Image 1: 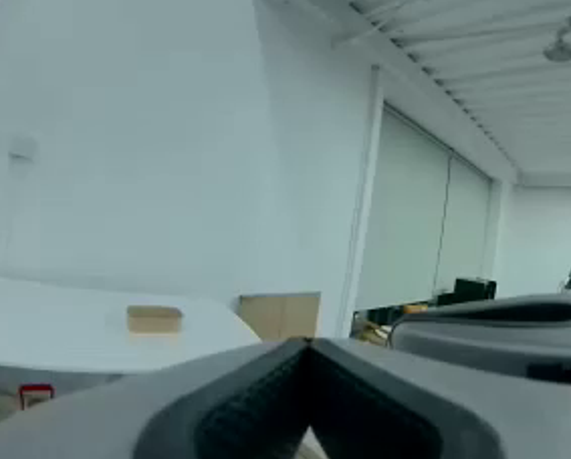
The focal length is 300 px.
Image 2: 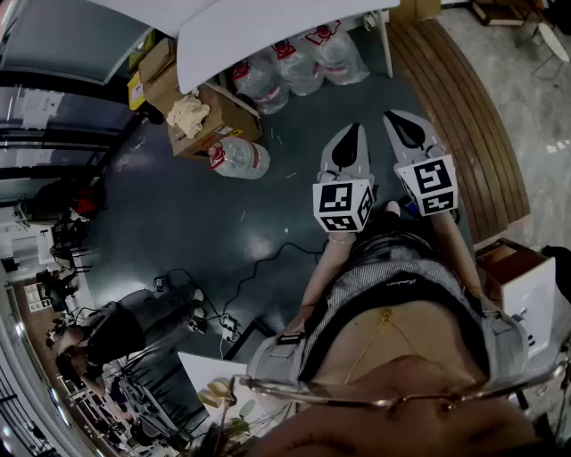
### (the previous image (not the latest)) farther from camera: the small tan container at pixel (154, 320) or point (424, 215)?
point (424, 215)

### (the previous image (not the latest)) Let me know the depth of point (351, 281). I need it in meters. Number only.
1.98

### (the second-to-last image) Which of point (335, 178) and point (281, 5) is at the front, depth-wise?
point (281, 5)

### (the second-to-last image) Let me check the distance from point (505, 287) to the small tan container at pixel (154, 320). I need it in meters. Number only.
4.87

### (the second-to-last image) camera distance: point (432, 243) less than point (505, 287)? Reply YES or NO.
YES

